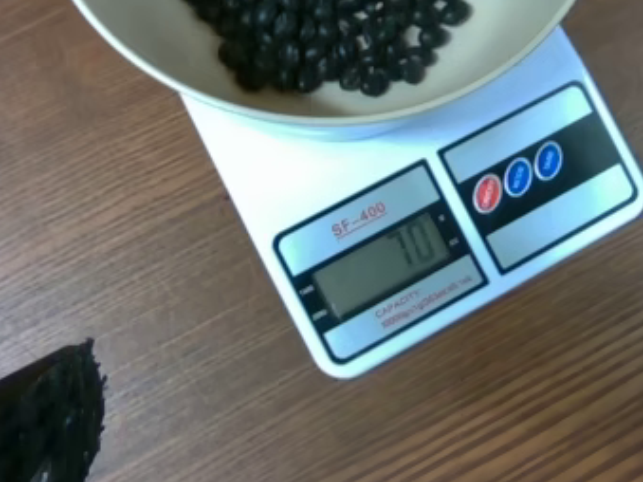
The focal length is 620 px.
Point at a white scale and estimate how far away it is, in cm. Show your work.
Location: (414, 219)
Edges: (256, 245), (591, 78)
Apparent size = √((591 − 256)² + (245 − 78)²) = 374 px
Physical size ≈ 15.1 cm
Distance from the camera = focal length × physical size ÷ apparent size = 620 × 15.1 ÷ 374 = 25.0 cm
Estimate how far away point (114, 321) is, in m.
0.247
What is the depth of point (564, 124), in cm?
25.2
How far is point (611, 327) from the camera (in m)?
0.260
